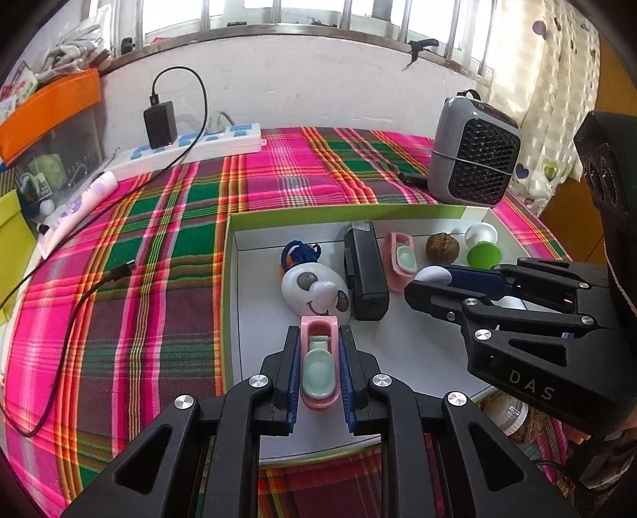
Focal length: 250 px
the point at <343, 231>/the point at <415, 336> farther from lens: the point at <343, 231>
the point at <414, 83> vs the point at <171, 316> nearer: the point at <171, 316>
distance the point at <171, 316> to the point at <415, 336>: 15.7 cm
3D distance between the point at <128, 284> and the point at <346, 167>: 27.1 cm
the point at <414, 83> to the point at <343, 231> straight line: 50.4 cm
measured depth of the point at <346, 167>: 29.0 cm
